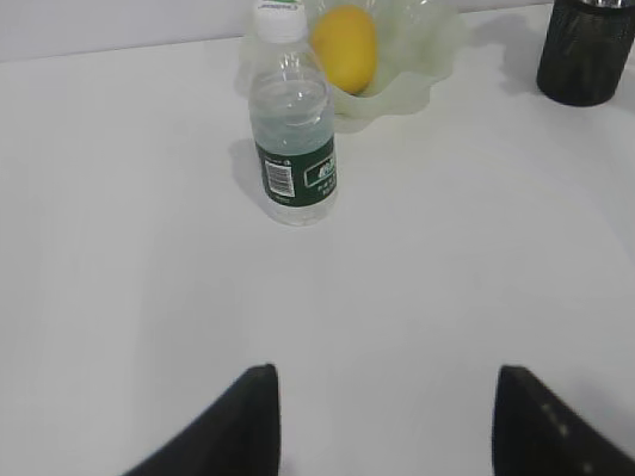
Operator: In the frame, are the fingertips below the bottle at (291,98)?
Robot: yes
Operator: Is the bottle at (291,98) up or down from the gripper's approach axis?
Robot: up
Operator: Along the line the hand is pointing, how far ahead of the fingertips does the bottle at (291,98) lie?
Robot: ~0.306 m
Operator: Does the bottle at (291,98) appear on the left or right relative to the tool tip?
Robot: left
